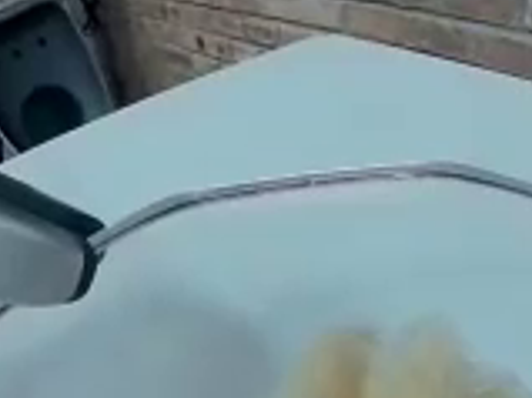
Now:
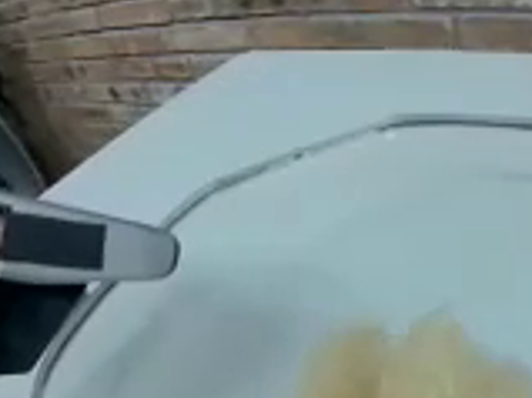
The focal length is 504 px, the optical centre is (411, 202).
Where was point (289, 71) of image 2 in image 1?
[365, 66]
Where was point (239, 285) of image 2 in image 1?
[208, 315]
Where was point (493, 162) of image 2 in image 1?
out of view
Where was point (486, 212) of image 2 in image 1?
out of view
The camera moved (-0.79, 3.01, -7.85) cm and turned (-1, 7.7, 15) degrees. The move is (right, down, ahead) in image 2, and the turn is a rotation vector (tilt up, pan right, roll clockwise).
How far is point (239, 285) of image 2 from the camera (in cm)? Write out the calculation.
Same point in image 1: (208, 315)
Lens distortion: too large to triangulate
Estimated depth ~ 31.2 cm
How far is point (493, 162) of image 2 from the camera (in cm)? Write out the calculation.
Same point in image 1: out of view, so can't triangulate
Estimated depth ~ 37.6 cm
